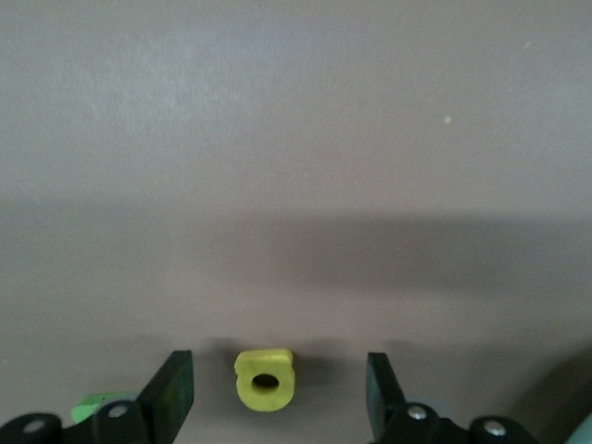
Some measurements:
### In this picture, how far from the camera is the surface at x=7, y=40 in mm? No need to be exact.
162

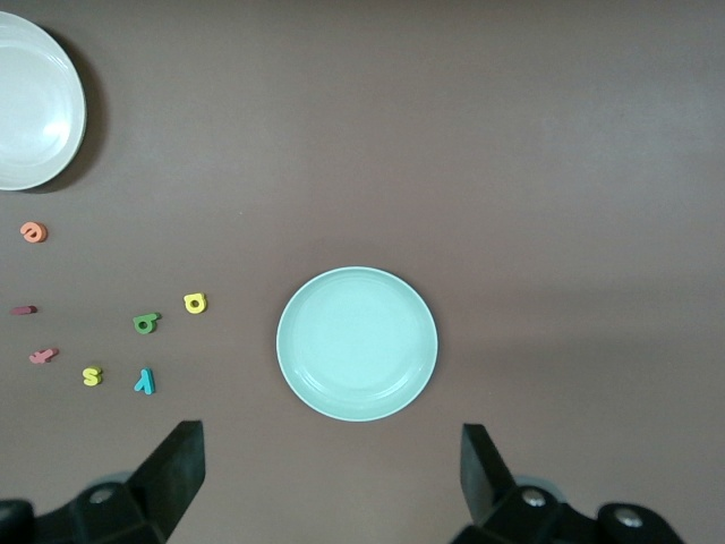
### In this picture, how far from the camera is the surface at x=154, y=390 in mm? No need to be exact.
583

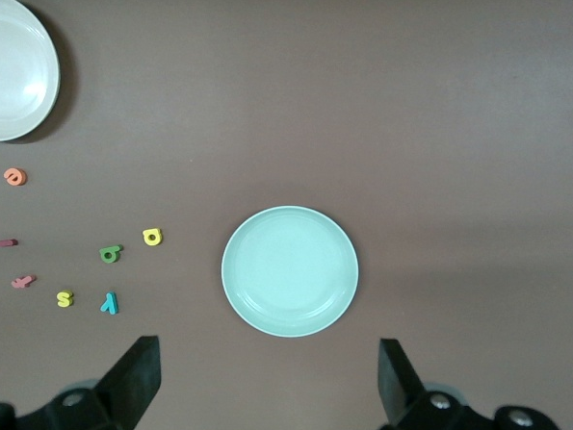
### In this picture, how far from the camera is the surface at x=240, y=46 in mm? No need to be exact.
517

